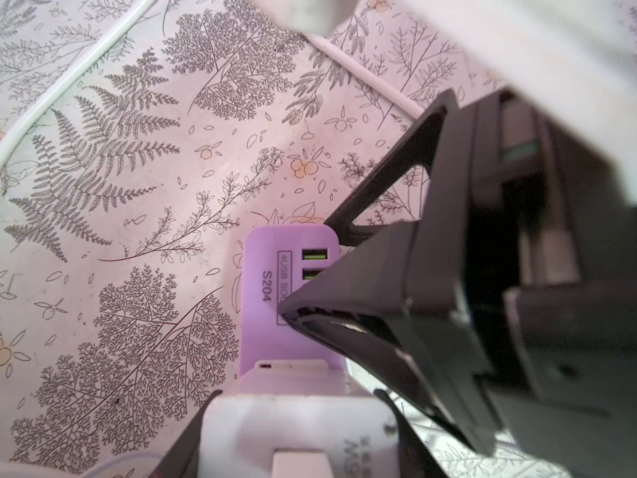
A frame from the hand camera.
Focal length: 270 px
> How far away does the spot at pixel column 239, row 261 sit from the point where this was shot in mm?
Roughly 159 mm from the viewpoint.
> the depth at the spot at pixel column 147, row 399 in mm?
Around 137 mm.
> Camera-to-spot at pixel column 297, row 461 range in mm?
Estimated at 60 mm.
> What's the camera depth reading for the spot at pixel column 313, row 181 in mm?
Roughly 174 mm.
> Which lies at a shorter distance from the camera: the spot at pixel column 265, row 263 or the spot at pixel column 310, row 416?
The spot at pixel column 310, row 416, I think.
